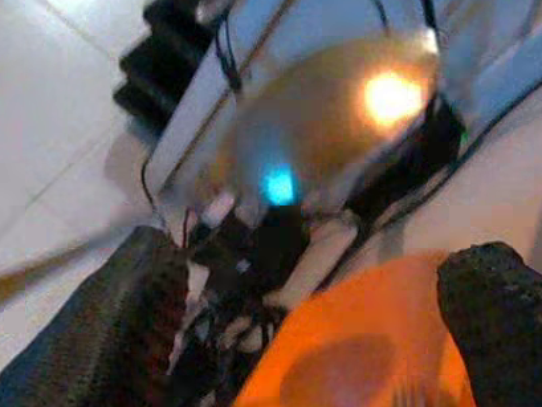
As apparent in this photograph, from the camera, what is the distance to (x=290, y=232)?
65.9 cm

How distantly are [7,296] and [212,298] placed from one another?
469 mm

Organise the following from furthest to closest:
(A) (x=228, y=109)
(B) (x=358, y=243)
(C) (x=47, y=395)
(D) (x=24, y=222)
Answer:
(D) (x=24, y=222), (A) (x=228, y=109), (B) (x=358, y=243), (C) (x=47, y=395)

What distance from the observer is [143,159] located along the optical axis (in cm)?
86.1

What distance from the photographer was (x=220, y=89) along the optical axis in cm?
59.2

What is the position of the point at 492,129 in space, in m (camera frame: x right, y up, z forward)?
(0.180, 0.060, 0.423)

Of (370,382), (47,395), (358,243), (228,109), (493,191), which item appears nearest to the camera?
(47,395)

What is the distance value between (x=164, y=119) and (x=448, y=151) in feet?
1.54

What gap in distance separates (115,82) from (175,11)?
0.929 feet

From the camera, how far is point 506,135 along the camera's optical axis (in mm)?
392

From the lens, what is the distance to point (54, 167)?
809 mm

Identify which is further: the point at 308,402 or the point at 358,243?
the point at 358,243

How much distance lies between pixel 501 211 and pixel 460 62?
0.15 m

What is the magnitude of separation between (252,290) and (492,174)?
1.109 ft

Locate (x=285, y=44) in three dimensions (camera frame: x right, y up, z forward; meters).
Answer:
(0.014, 0.150, 0.500)

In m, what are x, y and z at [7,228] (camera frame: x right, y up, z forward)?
(-0.380, -0.036, 0.759)

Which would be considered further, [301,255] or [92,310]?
[301,255]

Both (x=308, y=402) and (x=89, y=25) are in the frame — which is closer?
(x=308, y=402)

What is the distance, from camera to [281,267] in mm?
637

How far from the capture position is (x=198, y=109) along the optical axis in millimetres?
640

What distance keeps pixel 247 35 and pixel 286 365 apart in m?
0.33

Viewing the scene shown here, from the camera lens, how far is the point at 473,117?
1.452 feet

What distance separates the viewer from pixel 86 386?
6.2 centimetres
